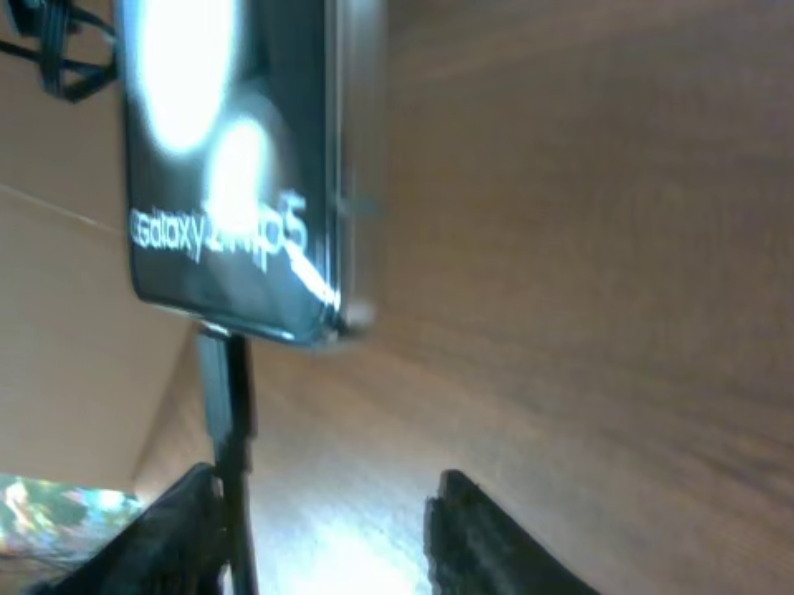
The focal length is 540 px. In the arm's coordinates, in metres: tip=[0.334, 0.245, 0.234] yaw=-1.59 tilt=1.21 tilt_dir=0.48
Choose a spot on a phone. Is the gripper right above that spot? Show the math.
Phone: pixel (255, 73)
Going straight down, the gripper lands at: (789, 567)
Error right in the picture ≈ 0.038 m, ignoring height (the point only appears left of the landing spot because of the viewpoint)
Error up in the picture ≈ 0.039 m
Picture right, in the arm's axes = (cos(yaw), sin(yaw)) = (cos(-1.59), sin(-1.59)) = (-0.019, -1.000)
Picture up, in the arm's axes = (-sin(yaw), cos(yaw)) = (1.000, -0.019)
Move = error right × picture right + error up × picture up = 0.038 × (-0.019, -1.000) + 0.039 × (1.000, -0.019) = (0.038, -0.039) m
New position = tip + move = (0.334, 0.245) + (0.038, -0.039) = (0.372, 0.206) m
Distance to move = √(0.038² + (-0.039)²) = 0.054 m
Lined up (within 0.02 m)? 0.054 ≥ 0.02, so no
